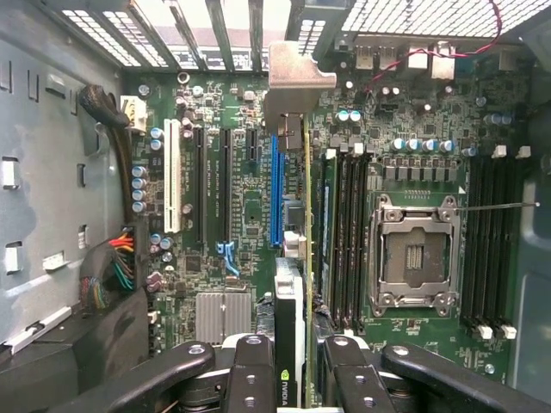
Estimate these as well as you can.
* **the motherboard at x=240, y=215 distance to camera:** 27.4 cm
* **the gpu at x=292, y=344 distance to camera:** 12.9 cm
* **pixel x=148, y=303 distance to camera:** 26.9 cm
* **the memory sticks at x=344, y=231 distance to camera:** 27.4 cm
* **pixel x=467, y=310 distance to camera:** 28.5 cm
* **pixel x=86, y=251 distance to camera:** 21.6 cm
